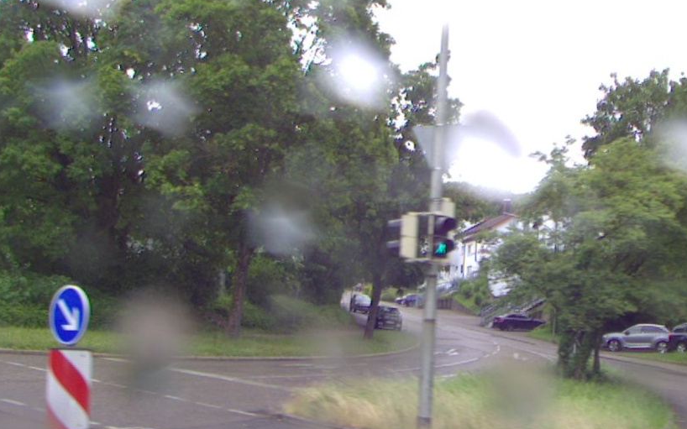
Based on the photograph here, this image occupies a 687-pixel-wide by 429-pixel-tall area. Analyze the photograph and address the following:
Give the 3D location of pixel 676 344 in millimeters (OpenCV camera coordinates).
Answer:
(16751, 6185, 39826)

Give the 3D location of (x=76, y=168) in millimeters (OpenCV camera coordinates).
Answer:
(-7722, -1190, 25704)

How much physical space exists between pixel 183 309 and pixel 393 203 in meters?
9.47

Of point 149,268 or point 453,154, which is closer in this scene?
point 453,154

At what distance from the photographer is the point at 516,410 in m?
12.2

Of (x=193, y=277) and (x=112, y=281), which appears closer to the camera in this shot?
(x=112, y=281)

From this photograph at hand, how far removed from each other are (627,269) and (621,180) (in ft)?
9.38

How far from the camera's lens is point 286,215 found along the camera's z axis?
26.5m

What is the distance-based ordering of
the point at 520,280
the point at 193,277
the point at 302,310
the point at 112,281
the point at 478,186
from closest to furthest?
the point at 520,280
the point at 112,281
the point at 193,277
the point at 478,186
the point at 302,310

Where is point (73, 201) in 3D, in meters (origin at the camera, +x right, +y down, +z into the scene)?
(-8.72, -0.32, 28.51)

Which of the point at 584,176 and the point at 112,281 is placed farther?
the point at 112,281

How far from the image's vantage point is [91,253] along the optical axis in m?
28.3

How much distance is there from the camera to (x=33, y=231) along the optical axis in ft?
108

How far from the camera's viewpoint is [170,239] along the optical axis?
32.8 metres

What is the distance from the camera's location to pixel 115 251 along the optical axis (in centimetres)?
3055

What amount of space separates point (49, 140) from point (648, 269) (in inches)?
726

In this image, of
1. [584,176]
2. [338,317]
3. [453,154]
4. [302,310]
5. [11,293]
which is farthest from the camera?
[338,317]

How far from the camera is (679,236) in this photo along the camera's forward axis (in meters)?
18.3

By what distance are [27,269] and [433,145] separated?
17.4 meters

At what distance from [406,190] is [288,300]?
836 centimetres

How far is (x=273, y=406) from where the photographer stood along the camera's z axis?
11.9m

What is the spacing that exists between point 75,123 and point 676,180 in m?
16.4

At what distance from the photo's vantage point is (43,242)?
2667cm
